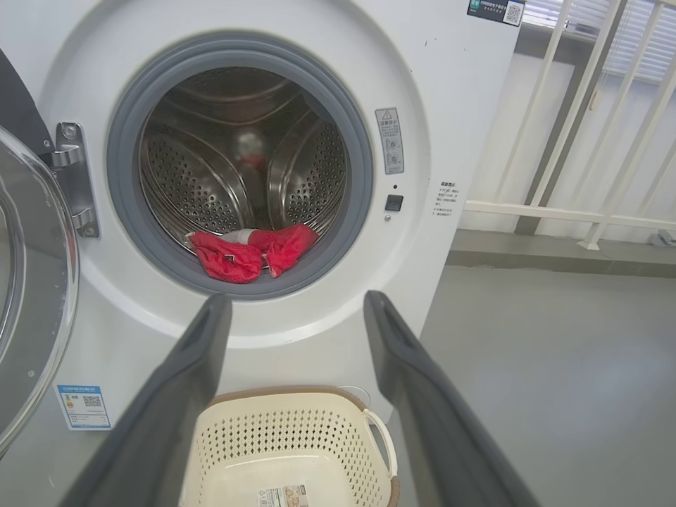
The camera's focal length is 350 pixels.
Next: the spot at pixel (226, 387) or the spot at pixel (520, 329), which is closer to the camera?
the spot at pixel (226, 387)
Measure the spot at pixel (509, 331) to the spot at pixel (548, 70), straight line.
about 98.6 cm
Which one is more in the foreground, the spot at pixel (597, 227) or the spot at pixel (417, 365)?
the spot at pixel (417, 365)
How far from the camera would you say the spot at pixel (509, 331) is?
about 106.4 cm
the camera and the spot at pixel (548, 70) more than 200 cm apart?
no
Taking 50 cm as the threshold, is the spot at pixel (215, 174) beyond it from the camera?
yes
